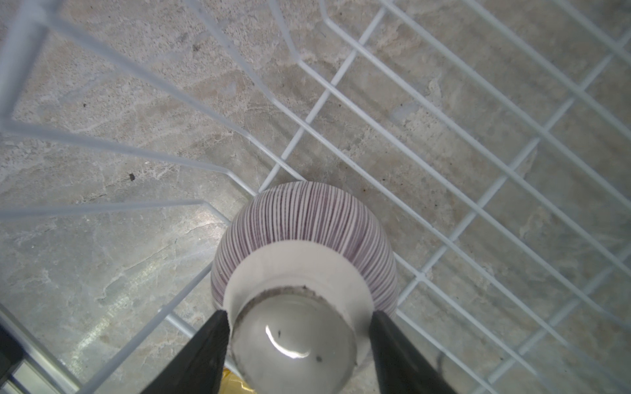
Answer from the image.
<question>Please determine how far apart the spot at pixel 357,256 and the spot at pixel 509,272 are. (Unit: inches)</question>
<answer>approximately 5.5 in</answer>
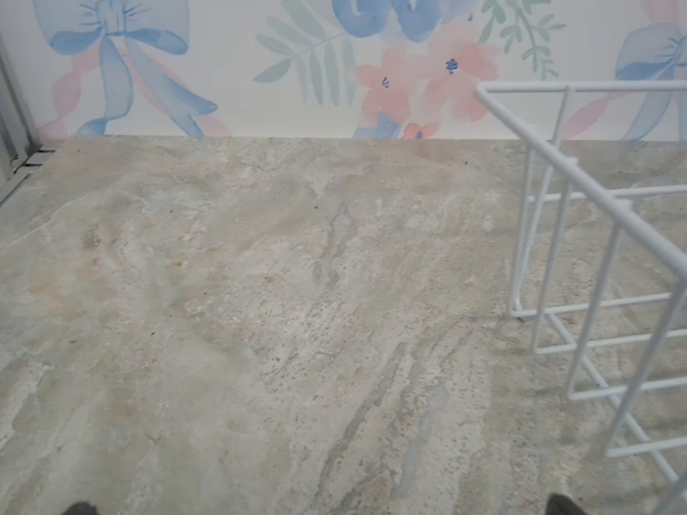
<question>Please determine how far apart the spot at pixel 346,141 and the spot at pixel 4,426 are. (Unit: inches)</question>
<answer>approximately 13.9 in</answer>
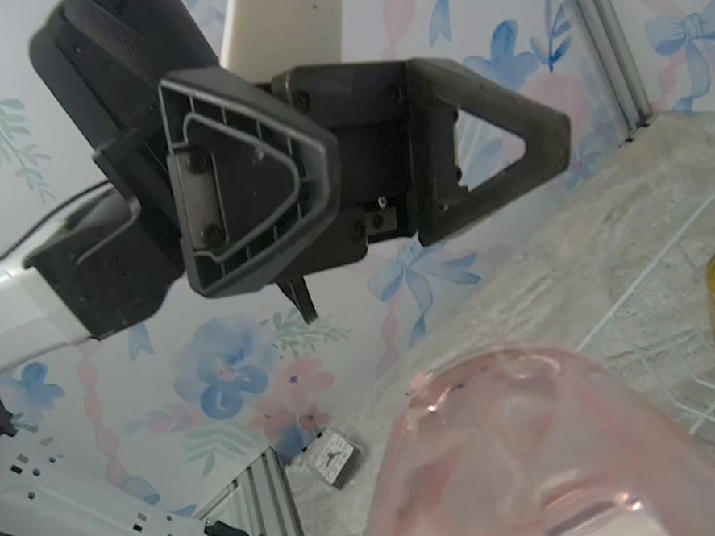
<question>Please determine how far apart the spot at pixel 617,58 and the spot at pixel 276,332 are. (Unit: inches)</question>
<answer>approximately 23.7 in</answer>
